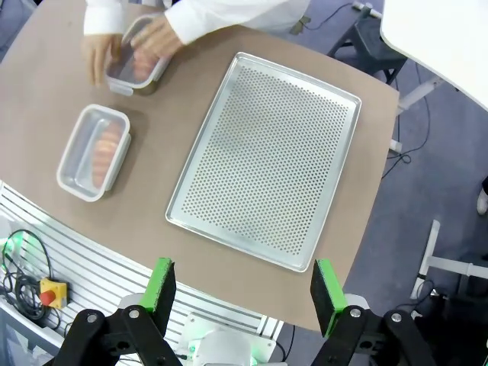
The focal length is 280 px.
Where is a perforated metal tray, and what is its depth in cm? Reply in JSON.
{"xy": [267, 156], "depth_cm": 56.6}
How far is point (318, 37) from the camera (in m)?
1.561
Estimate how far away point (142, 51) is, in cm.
49.4
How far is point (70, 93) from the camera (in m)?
0.577
